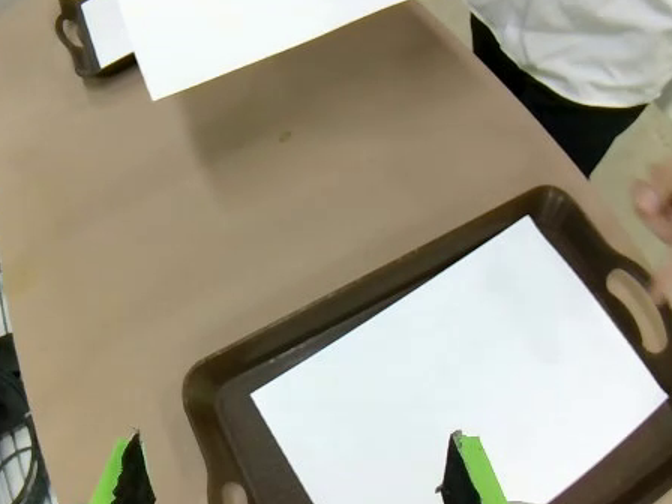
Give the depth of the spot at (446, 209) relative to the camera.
507 millimeters, roughly.
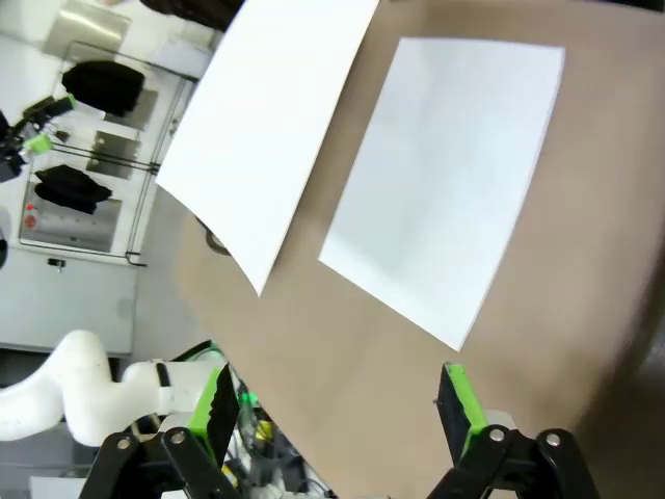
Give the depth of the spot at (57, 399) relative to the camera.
546 millimeters, roughly.
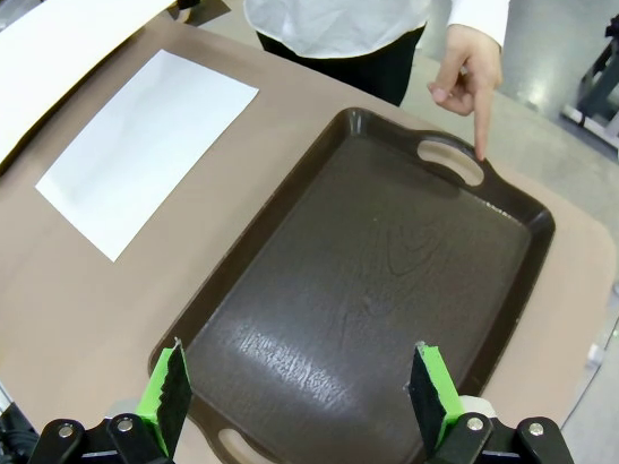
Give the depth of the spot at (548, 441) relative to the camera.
76 millimeters, roughly.
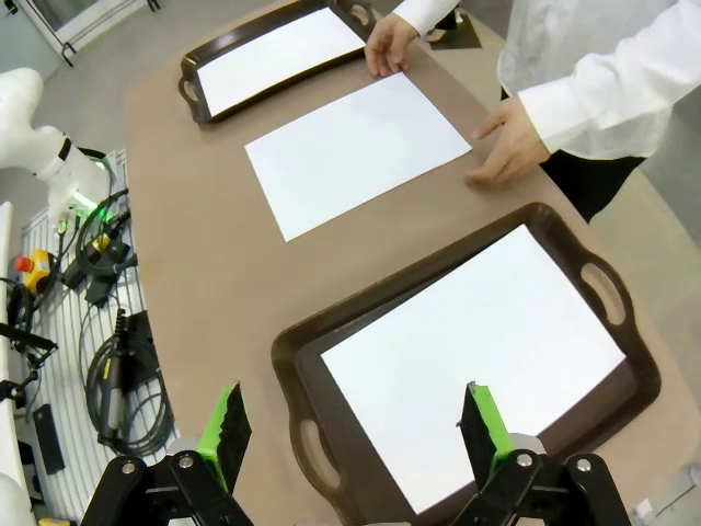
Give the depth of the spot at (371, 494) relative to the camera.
383 millimeters, roughly.
